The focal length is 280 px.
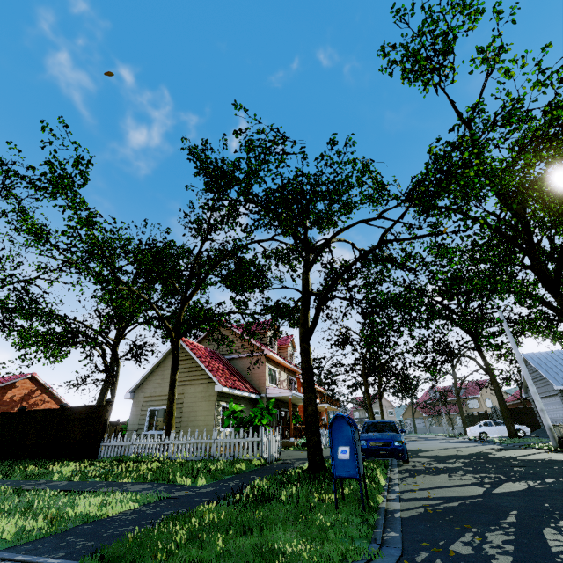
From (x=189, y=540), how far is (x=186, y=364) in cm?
1538

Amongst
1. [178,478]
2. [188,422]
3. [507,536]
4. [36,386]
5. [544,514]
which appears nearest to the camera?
[507,536]

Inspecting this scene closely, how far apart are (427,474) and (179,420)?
13.2 metres

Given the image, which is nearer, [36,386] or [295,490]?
[295,490]

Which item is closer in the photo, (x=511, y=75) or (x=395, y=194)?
(x=511, y=75)

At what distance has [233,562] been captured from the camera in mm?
2693

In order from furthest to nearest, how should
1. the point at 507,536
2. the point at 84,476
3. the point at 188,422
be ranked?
the point at 188,422, the point at 84,476, the point at 507,536

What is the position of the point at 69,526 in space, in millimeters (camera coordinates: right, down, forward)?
(-2987, 3459, 3975)

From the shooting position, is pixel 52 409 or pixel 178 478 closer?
pixel 178 478

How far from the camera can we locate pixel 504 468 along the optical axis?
801 cm

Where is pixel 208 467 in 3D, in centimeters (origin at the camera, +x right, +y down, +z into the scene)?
(-217, 549, 831)

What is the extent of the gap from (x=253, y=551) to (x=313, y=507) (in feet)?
5.13

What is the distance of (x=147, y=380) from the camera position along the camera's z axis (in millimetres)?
17969

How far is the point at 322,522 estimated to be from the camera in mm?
3541

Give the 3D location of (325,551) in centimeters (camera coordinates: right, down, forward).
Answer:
(44, 265, 276)

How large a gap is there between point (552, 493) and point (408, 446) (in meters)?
17.4

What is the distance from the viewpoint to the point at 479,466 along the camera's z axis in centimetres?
856

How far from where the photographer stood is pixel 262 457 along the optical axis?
10086 millimetres

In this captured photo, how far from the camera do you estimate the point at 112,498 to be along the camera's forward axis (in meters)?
5.04

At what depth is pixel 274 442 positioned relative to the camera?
37.1ft

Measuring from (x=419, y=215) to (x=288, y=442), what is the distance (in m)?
15.6

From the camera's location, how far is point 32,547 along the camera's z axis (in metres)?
3.25

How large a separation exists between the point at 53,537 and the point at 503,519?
5.77m
